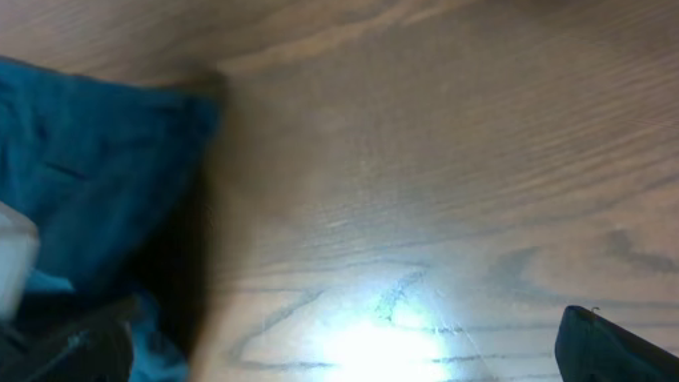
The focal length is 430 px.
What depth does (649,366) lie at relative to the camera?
69 mm

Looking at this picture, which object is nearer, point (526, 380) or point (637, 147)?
point (637, 147)

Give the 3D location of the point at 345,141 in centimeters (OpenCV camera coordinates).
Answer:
(0.5, -3.9, 33.8)

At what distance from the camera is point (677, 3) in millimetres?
270

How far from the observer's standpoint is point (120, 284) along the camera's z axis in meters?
0.392

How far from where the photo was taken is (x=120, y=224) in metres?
0.375

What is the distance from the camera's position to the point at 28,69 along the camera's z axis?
1.390ft

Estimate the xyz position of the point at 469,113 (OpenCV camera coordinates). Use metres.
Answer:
(0.094, -0.056, 0.310)

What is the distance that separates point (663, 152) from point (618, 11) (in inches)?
3.83

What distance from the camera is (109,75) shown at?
399 mm

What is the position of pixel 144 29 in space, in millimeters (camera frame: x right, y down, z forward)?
(-176, -145, 386)

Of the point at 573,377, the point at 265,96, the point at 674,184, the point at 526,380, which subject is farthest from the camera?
the point at 265,96

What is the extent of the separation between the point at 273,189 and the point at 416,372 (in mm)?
182

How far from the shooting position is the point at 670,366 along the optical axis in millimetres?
68

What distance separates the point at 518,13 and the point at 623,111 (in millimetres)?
96

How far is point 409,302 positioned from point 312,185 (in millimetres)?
118

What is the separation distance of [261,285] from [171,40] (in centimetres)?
22.9

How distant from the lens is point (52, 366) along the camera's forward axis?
7.2 centimetres

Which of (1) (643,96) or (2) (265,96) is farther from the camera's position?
(2) (265,96)

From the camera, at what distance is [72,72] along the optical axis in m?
0.411

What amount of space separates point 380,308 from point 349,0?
239 millimetres

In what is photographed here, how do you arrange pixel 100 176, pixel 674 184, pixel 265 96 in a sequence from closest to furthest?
pixel 674 184 → pixel 265 96 → pixel 100 176

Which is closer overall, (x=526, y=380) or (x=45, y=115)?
(x=526, y=380)
